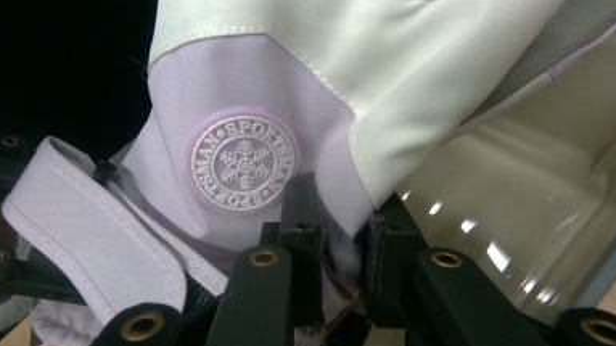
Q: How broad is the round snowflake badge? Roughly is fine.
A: 3 cm
